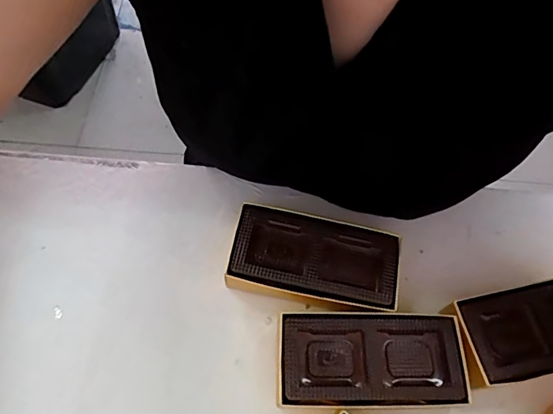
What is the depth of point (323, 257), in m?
0.301
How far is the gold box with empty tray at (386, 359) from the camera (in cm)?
28.9
